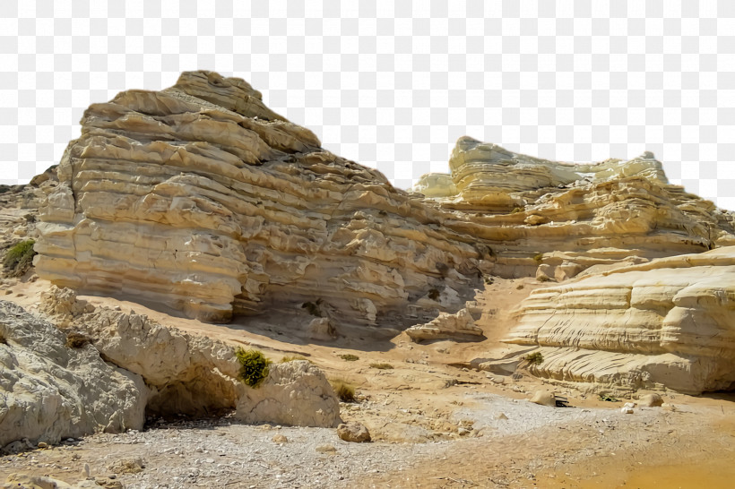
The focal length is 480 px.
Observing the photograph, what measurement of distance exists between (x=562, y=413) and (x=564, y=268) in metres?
17.6

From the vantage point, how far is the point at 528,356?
19969mm

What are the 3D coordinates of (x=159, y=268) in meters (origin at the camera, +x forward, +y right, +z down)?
(21.33, -9.31, 1.07)

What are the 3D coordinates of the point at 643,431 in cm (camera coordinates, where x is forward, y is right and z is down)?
(1035, 600, 407)

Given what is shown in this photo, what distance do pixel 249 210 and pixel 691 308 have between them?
19.1m

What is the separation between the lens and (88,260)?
21.0 metres

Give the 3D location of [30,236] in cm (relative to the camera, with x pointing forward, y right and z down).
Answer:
(3183, -2260, -51)

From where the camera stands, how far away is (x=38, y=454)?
639 centimetres

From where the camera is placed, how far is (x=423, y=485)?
265 inches

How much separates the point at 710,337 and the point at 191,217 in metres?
20.5

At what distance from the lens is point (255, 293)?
23766 mm

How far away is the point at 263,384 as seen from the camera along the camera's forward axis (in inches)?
410

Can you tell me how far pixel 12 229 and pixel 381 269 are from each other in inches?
1160

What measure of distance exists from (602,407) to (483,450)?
7.51 meters

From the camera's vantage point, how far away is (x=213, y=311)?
21.0 metres

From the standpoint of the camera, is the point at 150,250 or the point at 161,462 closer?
the point at 161,462

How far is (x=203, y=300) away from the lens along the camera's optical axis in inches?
826

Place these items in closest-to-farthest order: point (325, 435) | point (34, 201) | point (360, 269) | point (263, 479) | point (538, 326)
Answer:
1. point (263, 479)
2. point (325, 435)
3. point (538, 326)
4. point (360, 269)
5. point (34, 201)

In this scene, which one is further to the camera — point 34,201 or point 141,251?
point 34,201

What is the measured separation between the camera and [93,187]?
21969 millimetres

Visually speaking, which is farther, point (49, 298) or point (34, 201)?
point (34, 201)

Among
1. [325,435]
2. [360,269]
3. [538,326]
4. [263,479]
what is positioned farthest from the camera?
[360,269]

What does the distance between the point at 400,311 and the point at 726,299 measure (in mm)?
14750
